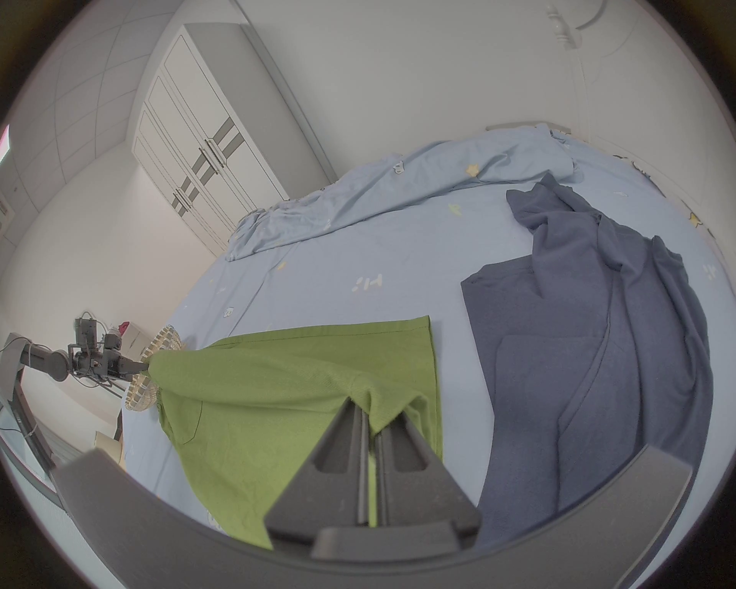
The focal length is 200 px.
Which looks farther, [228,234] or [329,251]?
[228,234]

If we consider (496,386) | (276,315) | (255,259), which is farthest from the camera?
(255,259)

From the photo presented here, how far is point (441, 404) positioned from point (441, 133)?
144.8 cm

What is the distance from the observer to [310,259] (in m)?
0.456

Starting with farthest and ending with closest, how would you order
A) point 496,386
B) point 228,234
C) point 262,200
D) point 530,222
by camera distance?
point 228,234
point 262,200
point 530,222
point 496,386

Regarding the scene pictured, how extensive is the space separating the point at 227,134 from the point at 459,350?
1544 millimetres

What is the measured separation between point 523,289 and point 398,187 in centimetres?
37.8

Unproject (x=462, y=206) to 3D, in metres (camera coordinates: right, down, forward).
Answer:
(0.189, -0.176, 0.354)

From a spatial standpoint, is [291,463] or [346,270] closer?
[291,463]

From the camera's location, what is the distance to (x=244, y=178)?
1.083m

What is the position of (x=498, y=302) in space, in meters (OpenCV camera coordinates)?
(0.142, 0.009, 0.191)

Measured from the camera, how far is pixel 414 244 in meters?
0.329

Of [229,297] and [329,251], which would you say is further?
[229,297]

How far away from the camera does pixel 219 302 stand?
1.806 ft

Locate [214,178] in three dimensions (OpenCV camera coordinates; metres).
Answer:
(-1.142, -0.861, 1.116)

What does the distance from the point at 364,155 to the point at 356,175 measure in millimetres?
887

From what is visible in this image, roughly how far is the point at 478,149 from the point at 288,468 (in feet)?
2.193

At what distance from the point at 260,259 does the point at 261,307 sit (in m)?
0.315

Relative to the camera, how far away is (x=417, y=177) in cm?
43.2

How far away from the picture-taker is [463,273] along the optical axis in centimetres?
24.6

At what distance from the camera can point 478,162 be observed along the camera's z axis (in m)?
0.369

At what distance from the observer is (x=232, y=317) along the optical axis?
0.433 metres

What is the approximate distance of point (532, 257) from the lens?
0.643ft
